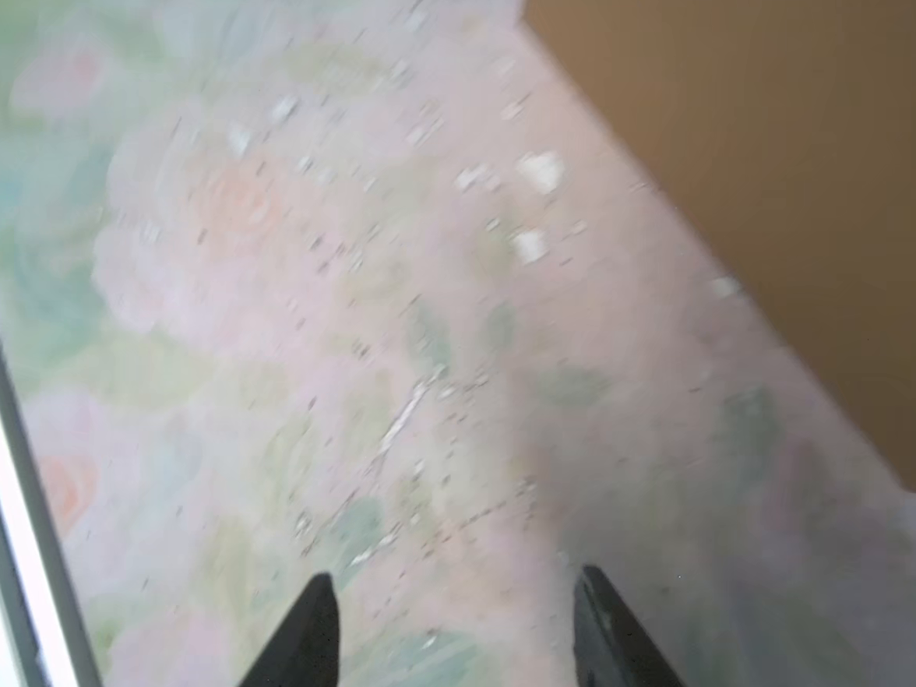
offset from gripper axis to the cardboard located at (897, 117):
123 mm right, 64 mm up
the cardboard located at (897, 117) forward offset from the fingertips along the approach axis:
85 mm
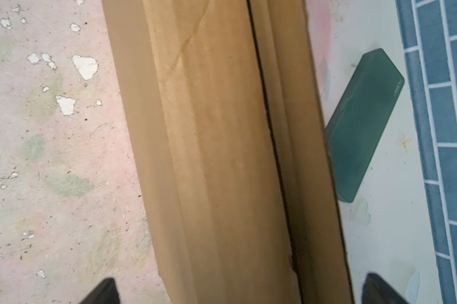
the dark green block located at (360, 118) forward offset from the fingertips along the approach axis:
284 mm
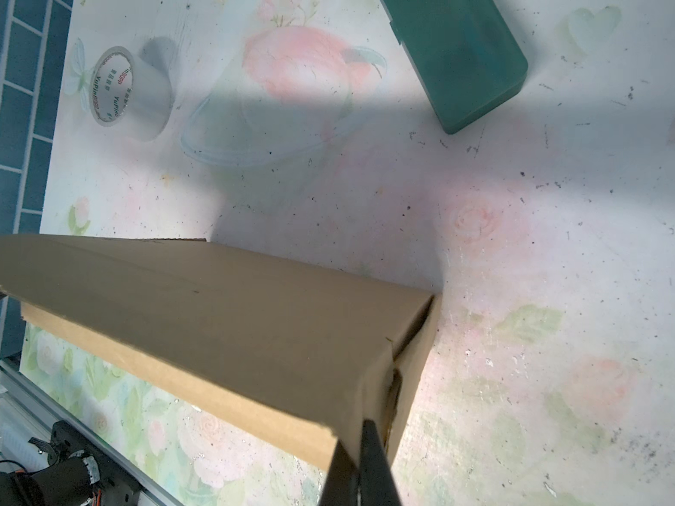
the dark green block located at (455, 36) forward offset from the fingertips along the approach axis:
230 mm
